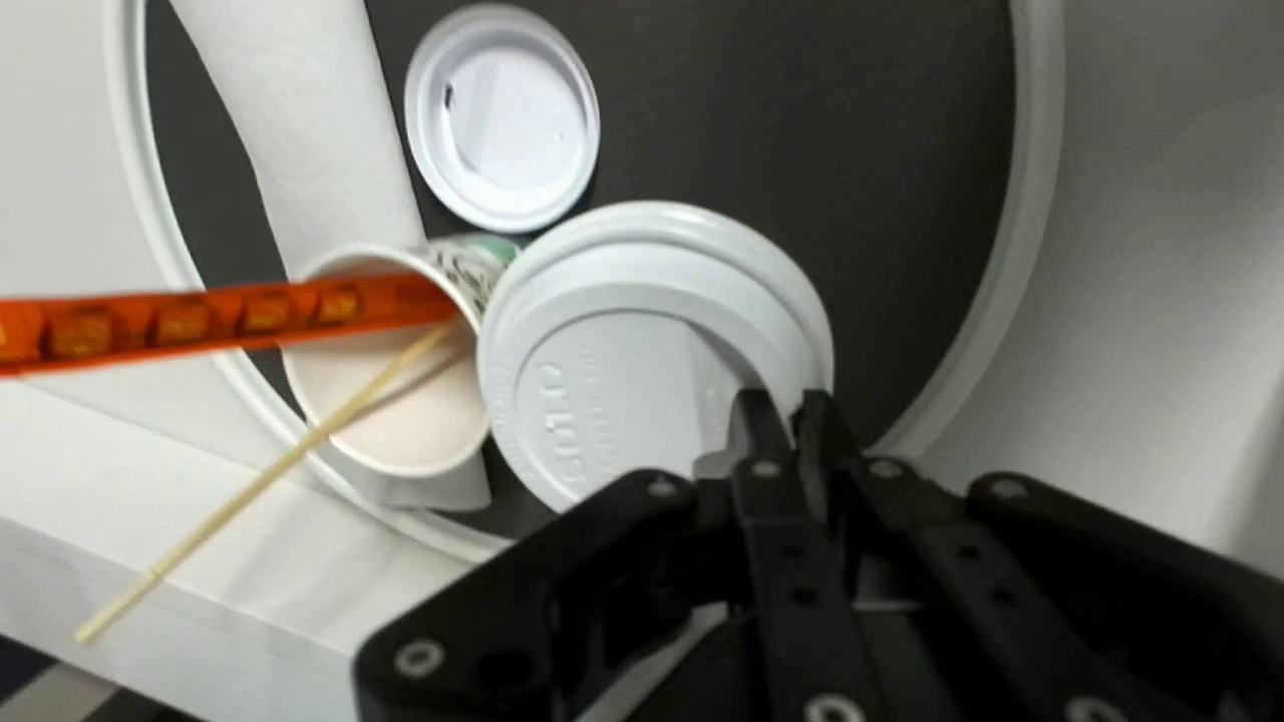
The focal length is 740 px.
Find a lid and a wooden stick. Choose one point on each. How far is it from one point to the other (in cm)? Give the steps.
Lid: pixel (502, 98), depth ≈ 33.4 cm
Wooden stick: pixel (421, 347), depth ≈ 32.3 cm
Offset across the image ≈ 11.8 cm
Depth offset = 33.4 - 32.3 = 1.1 cm
Distance = sqrt(offset across the image^2 + depth offset^2) = sqrt(11.8^2 + 1.1^2) = 11.9 cm
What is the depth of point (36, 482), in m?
0.436
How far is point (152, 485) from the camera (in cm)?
44.6
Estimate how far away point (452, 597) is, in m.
0.094
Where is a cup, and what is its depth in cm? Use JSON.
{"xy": [403, 452], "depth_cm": 29.5}
